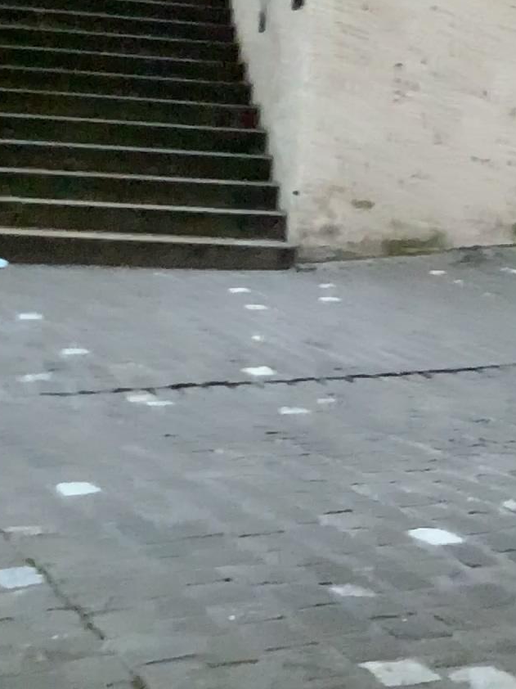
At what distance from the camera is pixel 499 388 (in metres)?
4.17

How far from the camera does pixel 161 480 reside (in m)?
2.94

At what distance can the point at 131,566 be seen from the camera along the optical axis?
234 centimetres

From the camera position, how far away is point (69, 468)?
3.03 meters

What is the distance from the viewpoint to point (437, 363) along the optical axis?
4.56 metres

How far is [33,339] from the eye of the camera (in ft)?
16.0

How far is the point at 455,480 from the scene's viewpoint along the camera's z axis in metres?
3.04

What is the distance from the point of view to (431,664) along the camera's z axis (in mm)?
1969
